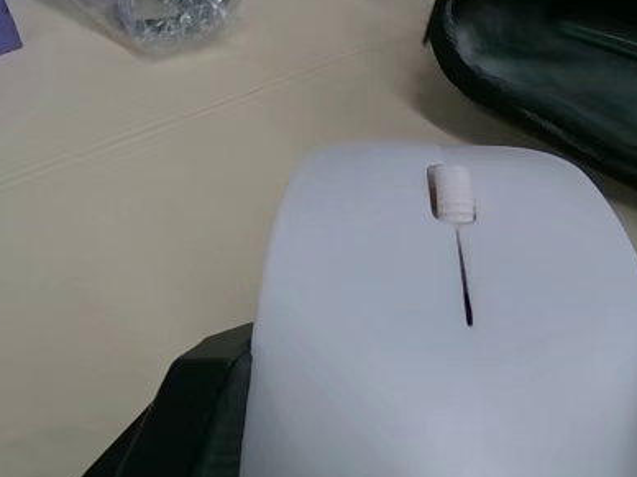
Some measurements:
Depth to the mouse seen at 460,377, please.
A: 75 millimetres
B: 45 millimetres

A

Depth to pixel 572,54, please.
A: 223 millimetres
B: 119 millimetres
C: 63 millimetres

A

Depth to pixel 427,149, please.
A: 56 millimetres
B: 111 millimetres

B

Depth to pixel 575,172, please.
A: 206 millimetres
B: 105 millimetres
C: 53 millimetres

B

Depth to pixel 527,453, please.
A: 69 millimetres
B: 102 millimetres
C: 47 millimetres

A

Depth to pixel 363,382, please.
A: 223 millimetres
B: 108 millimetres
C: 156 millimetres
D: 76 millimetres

D

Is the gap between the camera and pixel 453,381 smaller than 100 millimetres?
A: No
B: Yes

B

